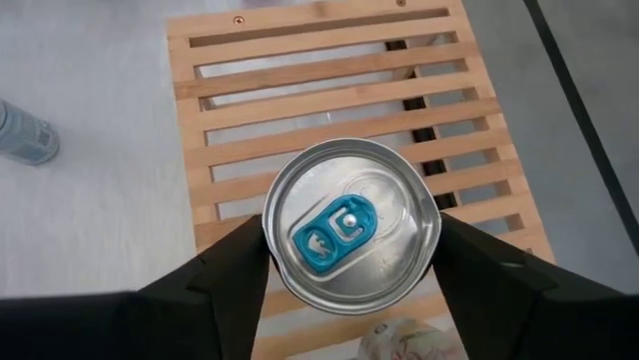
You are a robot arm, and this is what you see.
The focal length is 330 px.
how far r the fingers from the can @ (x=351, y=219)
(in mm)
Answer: About 17 mm from the can @ (x=351, y=219).
